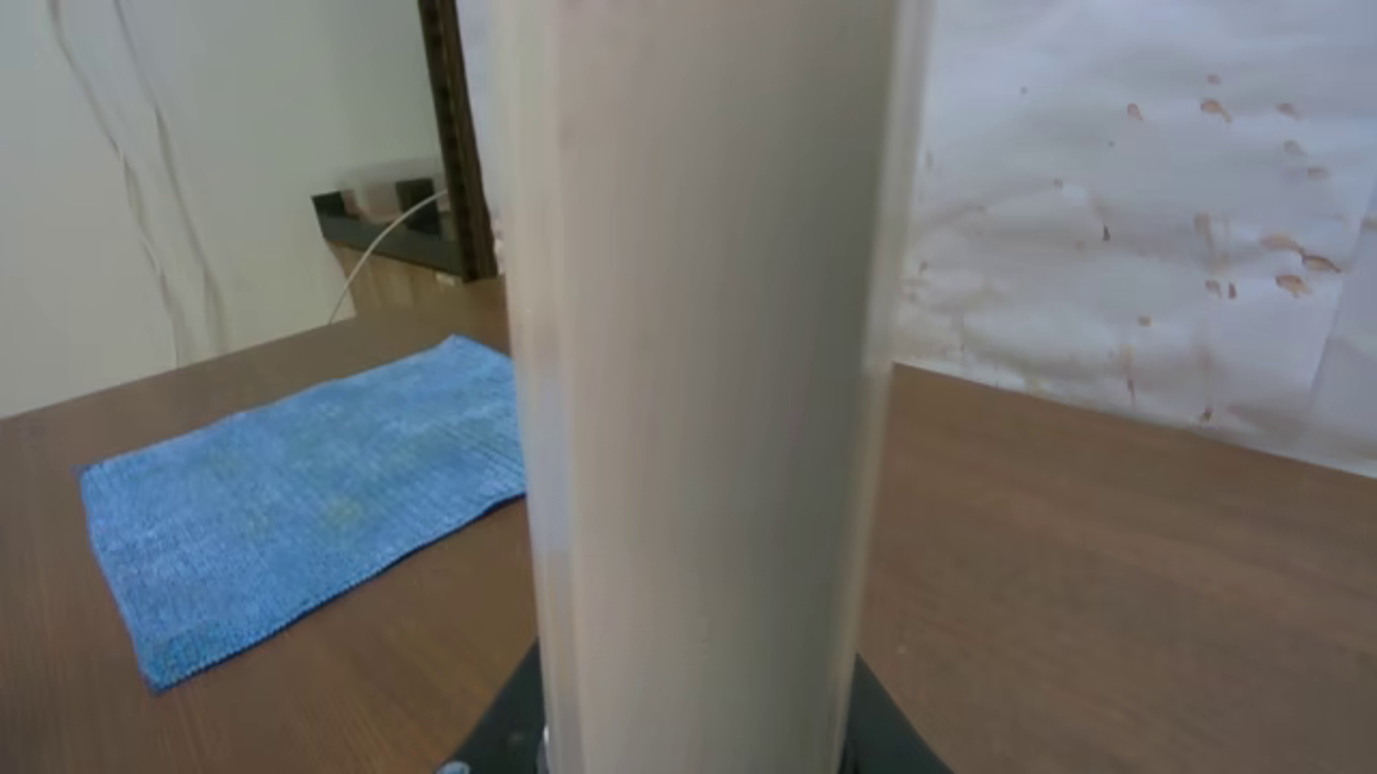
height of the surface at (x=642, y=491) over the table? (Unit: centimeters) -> 19.9 centimeters.
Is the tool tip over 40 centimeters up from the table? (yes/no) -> No.
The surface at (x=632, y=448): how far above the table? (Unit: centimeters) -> 20.3 centimeters.
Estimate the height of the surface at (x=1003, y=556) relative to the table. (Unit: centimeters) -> 0.0 centimeters.
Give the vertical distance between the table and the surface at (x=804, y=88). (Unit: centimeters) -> 22.6 centimeters.
